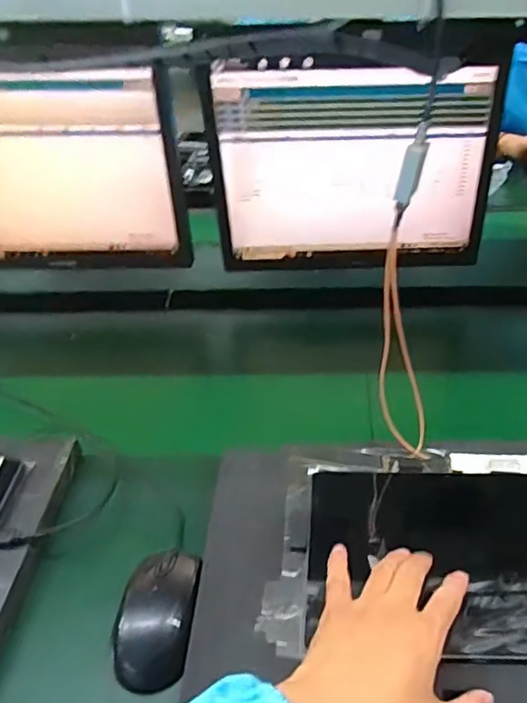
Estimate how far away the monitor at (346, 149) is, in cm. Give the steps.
Edges: (205, 126), (500, 126)
Physical size ≈ 38.9 cm
Apparent size = 500 − 205 = 295 px
Focal length ≈ 580 px
Distance = focal length × physical size ÷ apparent size = 580 × 38.9 ÷ 295 = 76.5 cm
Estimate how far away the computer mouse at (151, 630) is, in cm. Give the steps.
Edges: (167, 550), (141, 694)
Physical size ≈ 11.9 cm
Apparent size = √((167 − 141)² + (694 − 550)²) = 146 px
Distance = focal length × physical size ÷ apparent size = 580 × 11.9 ÷ 146 = 47.3 cm
